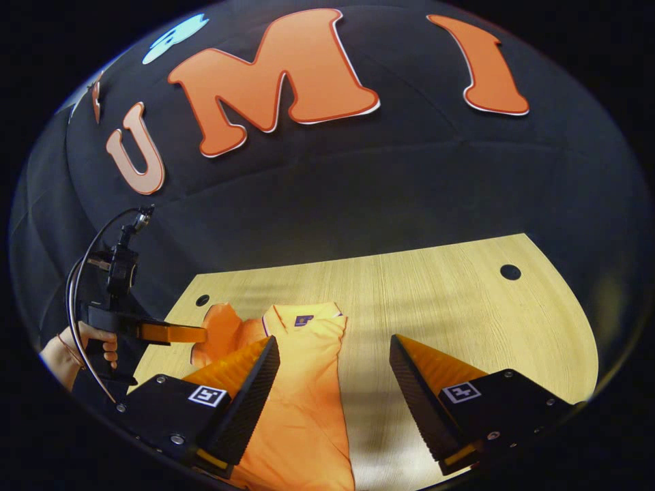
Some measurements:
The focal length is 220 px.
(1) Which of point (x=441, y=262) or point (x=305, y=138) is the shorter distance from the camera?
Solution: point (x=305, y=138)
(2) Which of point (x=296, y=392) or point (x=361, y=224) is the shorter distance from the camera?
Solution: point (x=296, y=392)
(3) Which of point (x=319, y=279) or point (x=444, y=194) is the shorter distance from the camera?
Solution: point (x=444, y=194)
(4) Compute the norm of the vector from point (x=361, y=224) to point (x=296, y=392). (in inches)
Solution: 16.2
(5) Camera-to-point (x=293, y=316) range? (in inches)
Solution: 17.7
(6) How much is the distance from point (x=444, y=194) to point (x=293, y=316)? (in inches)
Solution: 17.3
